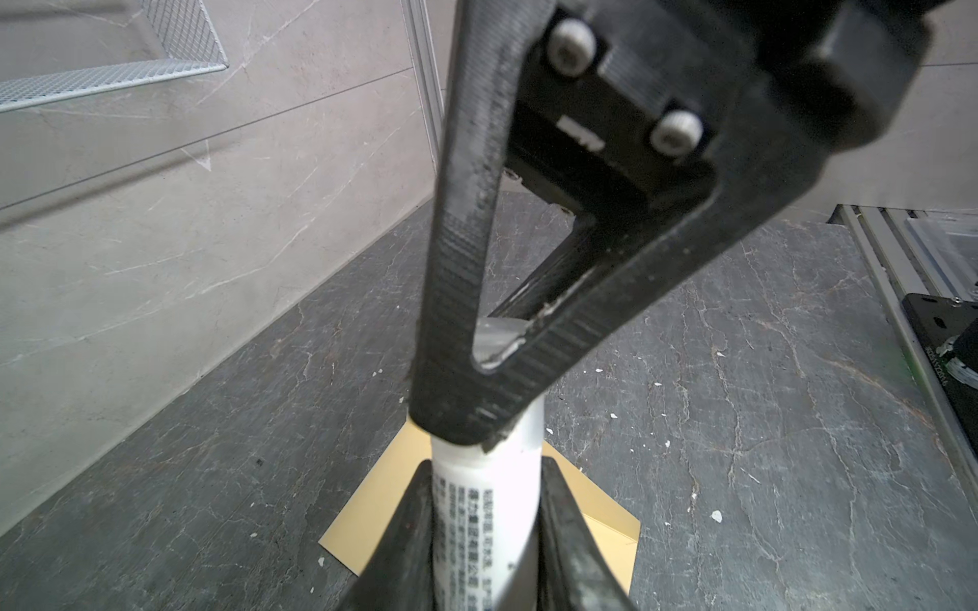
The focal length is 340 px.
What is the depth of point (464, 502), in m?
0.070
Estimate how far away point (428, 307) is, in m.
0.059
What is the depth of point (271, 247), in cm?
50.6
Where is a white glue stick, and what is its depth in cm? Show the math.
Position in the image: (484, 487)
Edges: (434, 503), (538, 503)
Size in the image = 538 - 434 = 104 px
Real size ≈ 2.3 cm
Distance = focal length × real size / size in the image = 340 × 2.3 / 104 = 7.5 cm
